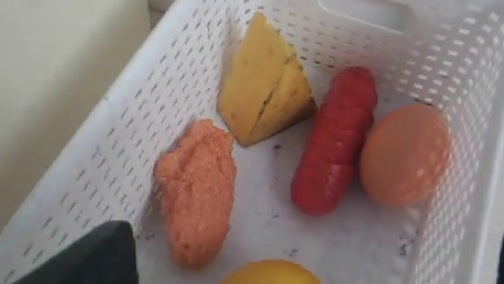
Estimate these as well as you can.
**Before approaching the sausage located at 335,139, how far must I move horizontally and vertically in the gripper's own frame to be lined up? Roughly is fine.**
1 cm right, 4 cm down

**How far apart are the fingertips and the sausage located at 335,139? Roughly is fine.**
15 cm

